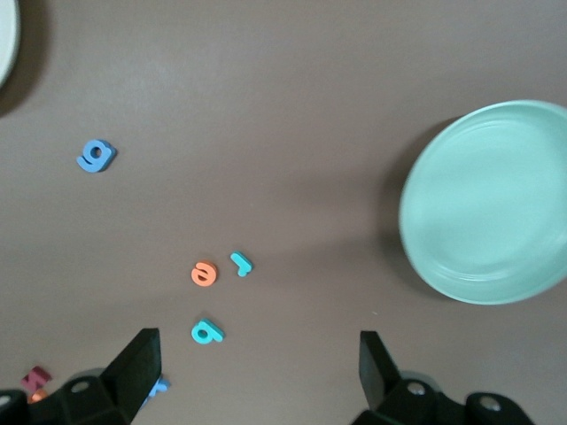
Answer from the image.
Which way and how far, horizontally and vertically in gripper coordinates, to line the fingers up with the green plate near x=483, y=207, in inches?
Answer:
Right by 8.4 in / up by 1.8 in.
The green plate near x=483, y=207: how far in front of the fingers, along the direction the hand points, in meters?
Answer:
0.185 m.
